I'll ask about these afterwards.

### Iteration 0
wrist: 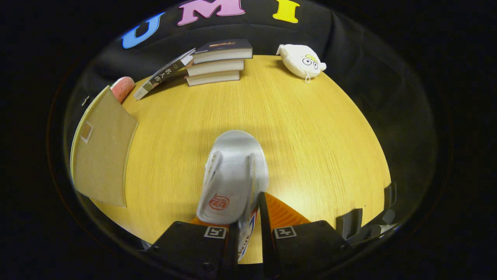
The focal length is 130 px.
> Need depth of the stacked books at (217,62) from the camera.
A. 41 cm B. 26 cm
B.
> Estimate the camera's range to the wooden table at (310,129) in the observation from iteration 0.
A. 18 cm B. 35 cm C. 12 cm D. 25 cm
D.
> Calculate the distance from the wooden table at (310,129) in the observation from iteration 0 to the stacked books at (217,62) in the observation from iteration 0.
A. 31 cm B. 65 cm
A.

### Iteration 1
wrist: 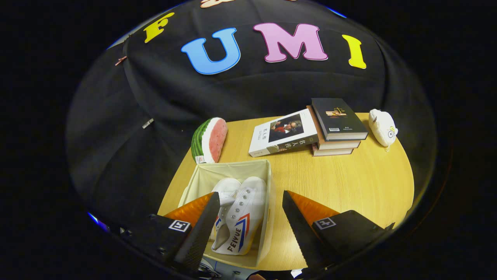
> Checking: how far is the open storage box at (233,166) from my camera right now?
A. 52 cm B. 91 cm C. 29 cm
C.

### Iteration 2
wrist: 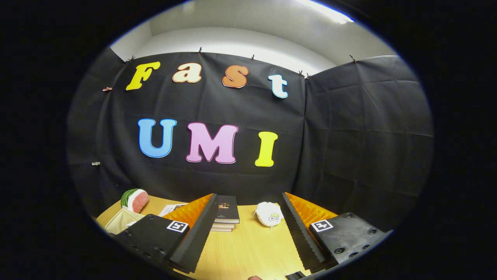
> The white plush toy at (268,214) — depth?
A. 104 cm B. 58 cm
B.
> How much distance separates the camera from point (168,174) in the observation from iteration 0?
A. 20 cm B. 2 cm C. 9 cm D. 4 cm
A.
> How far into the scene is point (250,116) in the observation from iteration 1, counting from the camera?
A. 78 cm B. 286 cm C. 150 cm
A.
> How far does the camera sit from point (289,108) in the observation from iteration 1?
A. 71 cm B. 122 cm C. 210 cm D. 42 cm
A.
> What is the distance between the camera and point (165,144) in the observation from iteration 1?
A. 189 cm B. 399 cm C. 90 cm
C.
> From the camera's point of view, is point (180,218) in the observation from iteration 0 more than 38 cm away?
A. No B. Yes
A.
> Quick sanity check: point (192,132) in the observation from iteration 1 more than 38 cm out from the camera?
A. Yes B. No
A.
